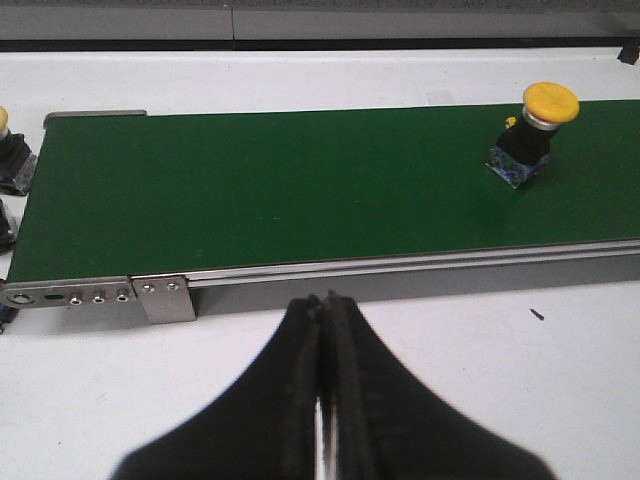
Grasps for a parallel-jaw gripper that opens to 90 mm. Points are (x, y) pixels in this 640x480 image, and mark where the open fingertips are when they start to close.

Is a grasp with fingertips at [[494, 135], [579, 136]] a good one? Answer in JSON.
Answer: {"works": true}

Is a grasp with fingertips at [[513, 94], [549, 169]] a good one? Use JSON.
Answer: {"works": true}

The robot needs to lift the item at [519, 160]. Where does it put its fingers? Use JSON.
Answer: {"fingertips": [[496, 112], [574, 147]]}

